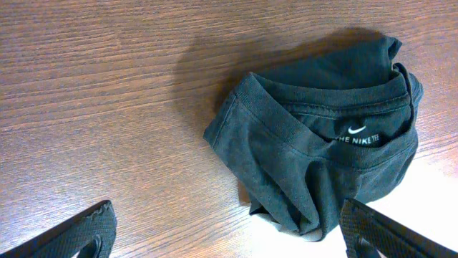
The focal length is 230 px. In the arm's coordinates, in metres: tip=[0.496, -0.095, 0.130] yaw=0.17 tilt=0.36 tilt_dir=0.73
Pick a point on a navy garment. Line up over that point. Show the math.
Navy garment: pixel (310, 133)
Where the gripper would land: (184, 128)
Error right in the image ≈ 0.093 m
Error up in the image ≈ 0.005 m, ignoring height (the point only appears below the landing spot because of the viewpoint)
Image right, in the arm's axes = (cos(yaw), sin(yaw)) = (cos(0.17), sin(0.17)) = (0.986, 0.169)
Image up, in the arm's axes = (-sin(yaw), cos(yaw)) = (-0.169, 0.986)
Move = error right · image right + error up · image up = 0.093 · (0.986, 0.169) + 0.005 · (-0.169, 0.986) = (0.091, 0.021) m
New position = tip + move = (0.496, -0.095) + (0.091, 0.021) = (0.587, -0.074) m
Distance to move = √(0.091² + 0.021²) = 0.093 m
Lined up before moving (within 0.02 m)? 0.093 ≥ 0.02, so no
